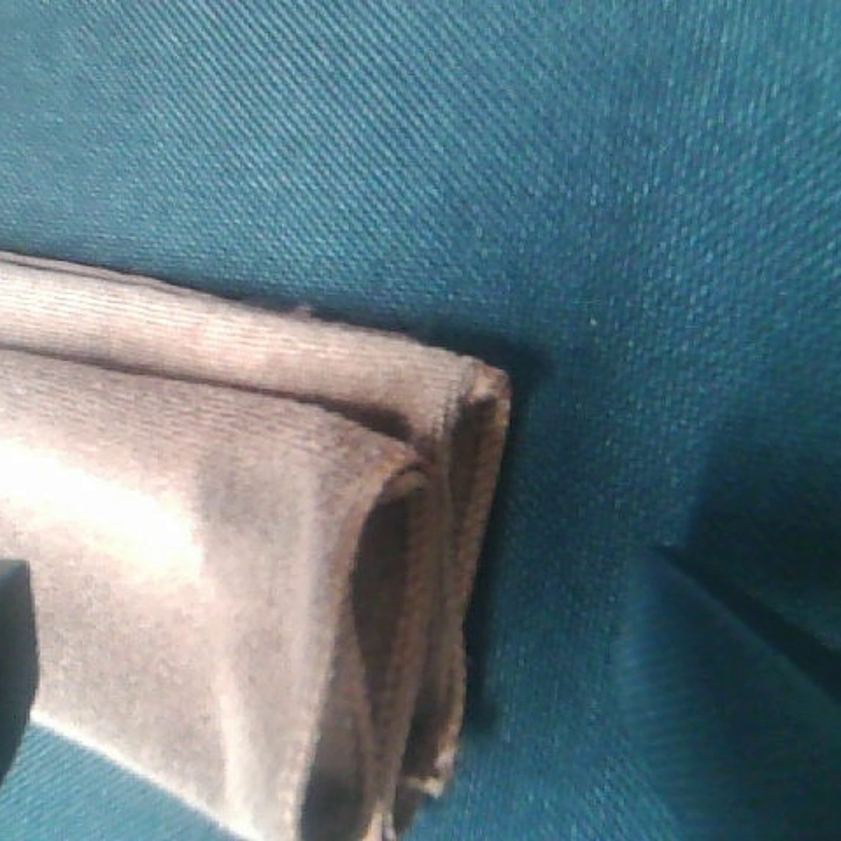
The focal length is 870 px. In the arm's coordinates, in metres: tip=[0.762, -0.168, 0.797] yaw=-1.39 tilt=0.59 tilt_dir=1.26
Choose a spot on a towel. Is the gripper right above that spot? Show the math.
Towel: at (240, 491)
Where the gripper would land: (322, 618)
Gap right in the picture ≈ -0.018 m
Gap up in the picture ≈ 0.015 m
Picture right, in the arm's axes = (cos(yaw), sin(yaw)) = (cos(-1.39), sin(-1.39)) = (0.180, -0.984)
Picture up, in the arm's axes = (-sin(yaw), cos(yaw)) = (0.984, 0.180)
Move = gap right * picture right + gap up * picture up = -0.018 * (0.180, -0.984) + 0.015 * (0.984, 0.180) = (0.012, 0.020) m
Goal = tip + move = (0.762, -0.168) + (0.012, 0.020) = (0.774, -0.148) m
Distance to move = sqrt(0.012^2 + 0.020^2) = 0.023 m
Lined up (within 0.02 m)? 0.023 >= 0.02, so no
